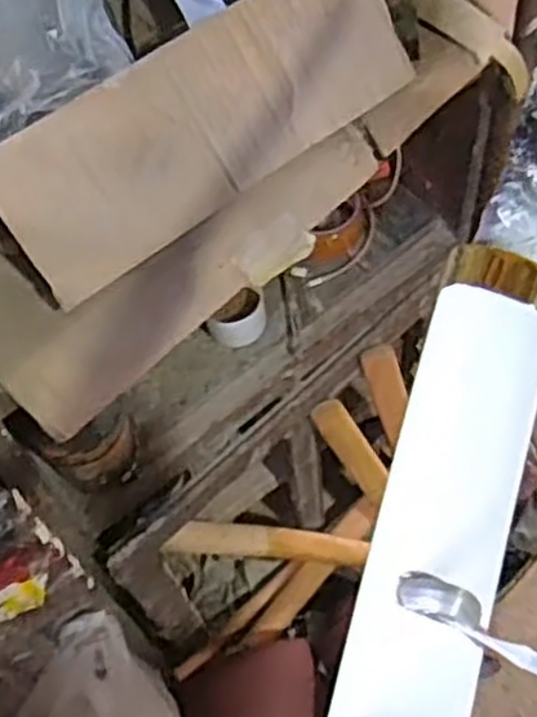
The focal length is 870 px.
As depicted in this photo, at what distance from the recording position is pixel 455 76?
70.9 centimetres

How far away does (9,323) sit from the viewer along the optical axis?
618 mm

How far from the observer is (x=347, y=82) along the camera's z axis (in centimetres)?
65.0

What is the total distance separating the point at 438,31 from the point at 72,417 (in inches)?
16.85

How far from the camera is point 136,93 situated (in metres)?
0.583

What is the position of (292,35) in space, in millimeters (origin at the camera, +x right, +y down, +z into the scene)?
(18, -234, 626)

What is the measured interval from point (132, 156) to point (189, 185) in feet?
0.145

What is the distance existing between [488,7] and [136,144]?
1.045 ft

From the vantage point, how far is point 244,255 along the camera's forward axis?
65.8 cm

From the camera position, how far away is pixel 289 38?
626 mm

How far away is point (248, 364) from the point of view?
0.906m

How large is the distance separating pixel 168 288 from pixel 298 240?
0.109 metres

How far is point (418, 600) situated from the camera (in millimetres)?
245

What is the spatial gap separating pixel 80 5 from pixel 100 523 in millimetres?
487

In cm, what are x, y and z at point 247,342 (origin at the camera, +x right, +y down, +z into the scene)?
(-2.1, -1.7, 90.4)

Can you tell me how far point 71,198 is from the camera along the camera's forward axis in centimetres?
58.1

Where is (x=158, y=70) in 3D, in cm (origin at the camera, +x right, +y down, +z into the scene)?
(-7.4, -19.6, 59.2)
